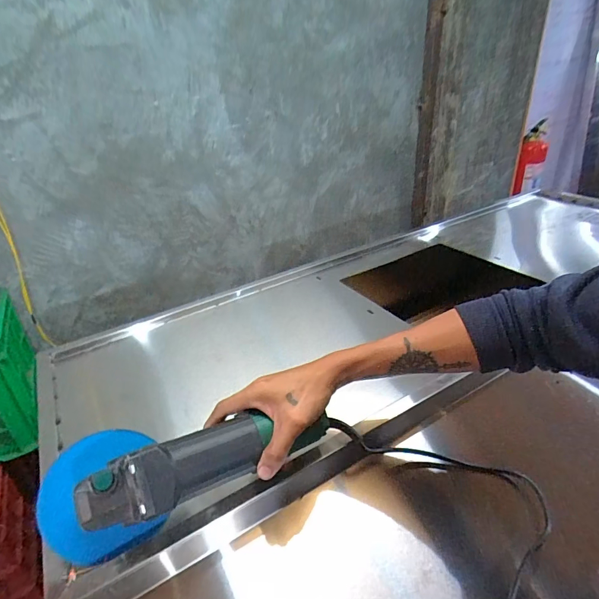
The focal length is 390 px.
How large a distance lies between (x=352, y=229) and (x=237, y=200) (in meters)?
0.522

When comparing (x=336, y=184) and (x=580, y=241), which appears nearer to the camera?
(x=580, y=241)

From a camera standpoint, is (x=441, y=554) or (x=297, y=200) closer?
(x=441, y=554)

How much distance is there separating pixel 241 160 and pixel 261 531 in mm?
1130

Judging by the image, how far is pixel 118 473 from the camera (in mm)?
362

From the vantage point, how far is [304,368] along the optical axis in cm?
43.9

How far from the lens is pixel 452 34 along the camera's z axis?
1396 millimetres

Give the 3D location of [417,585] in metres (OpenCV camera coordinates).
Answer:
(0.133, 0.322, 0.422)

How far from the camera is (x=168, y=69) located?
1.102 m

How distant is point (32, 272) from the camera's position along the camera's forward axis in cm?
109.7

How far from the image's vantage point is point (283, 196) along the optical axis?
1414 millimetres

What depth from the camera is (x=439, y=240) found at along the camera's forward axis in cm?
99.8

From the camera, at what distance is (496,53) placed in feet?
4.937

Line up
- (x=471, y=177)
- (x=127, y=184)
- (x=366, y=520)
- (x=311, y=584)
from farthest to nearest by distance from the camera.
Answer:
(x=471, y=177) → (x=127, y=184) → (x=366, y=520) → (x=311, y=584)

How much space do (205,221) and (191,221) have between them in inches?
1.93

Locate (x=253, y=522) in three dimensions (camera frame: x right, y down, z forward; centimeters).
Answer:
(-5.4, 26.3, 44.8)

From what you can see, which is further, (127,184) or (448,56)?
(448,56)

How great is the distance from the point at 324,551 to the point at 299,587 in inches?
1.76

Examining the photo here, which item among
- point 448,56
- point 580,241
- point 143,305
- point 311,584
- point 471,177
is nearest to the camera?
point 311,584

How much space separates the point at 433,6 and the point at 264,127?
26.32 inches

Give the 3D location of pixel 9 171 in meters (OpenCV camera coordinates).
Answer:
(-0.727, -0.319, 1.005)

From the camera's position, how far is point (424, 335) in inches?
16.82

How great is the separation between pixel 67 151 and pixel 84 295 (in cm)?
40.2
